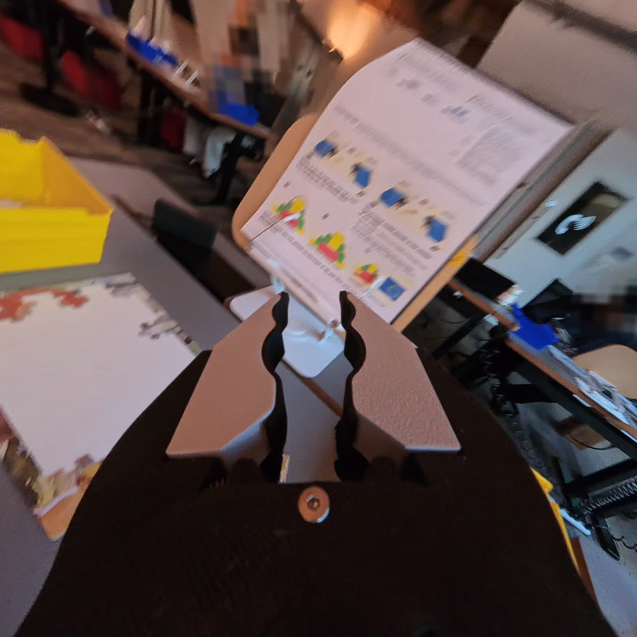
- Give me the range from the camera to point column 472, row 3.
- 438.4 centimetres
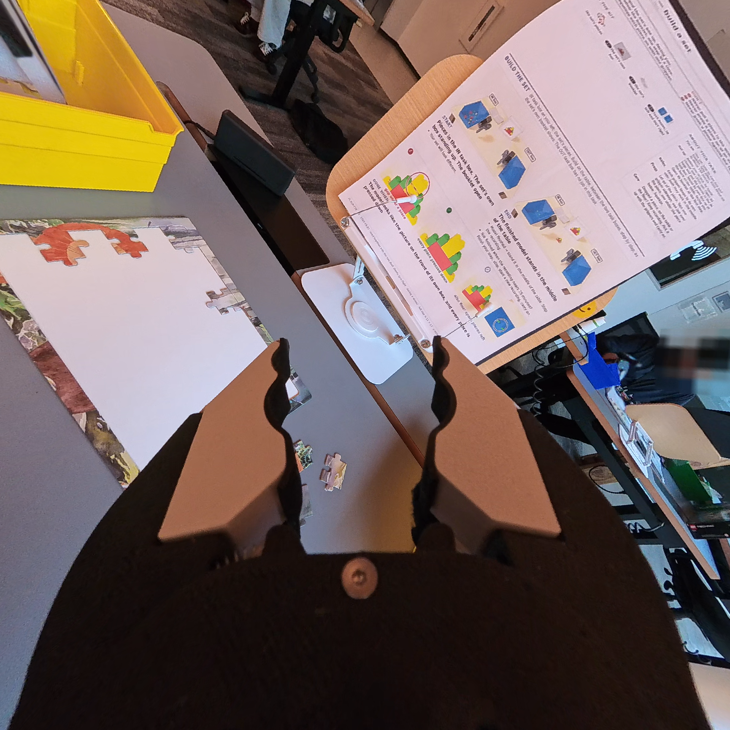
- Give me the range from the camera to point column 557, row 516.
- 6.3 centimetres
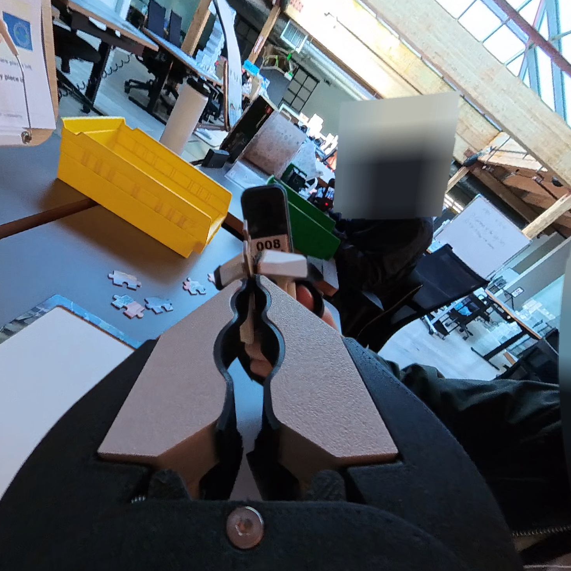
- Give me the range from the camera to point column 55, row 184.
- 52.1 centimetres
